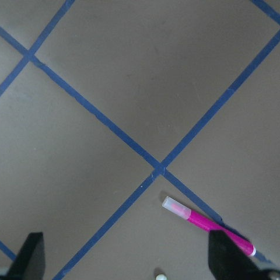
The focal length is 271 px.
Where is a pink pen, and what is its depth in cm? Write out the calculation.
Position in the image: (208, 224)
Edges: (164, 200), (255, 252)
Span in the image = sqrt((255 - 164)^2 + (252 - 200)^2) = 105 px
Actual span: about 13.8 cm
Depth = focal length * actual span / span in the image = 271 * 13.8 / 105 = 35.6 cm
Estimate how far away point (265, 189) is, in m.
0.357
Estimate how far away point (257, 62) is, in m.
0.346
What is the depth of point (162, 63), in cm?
35.9
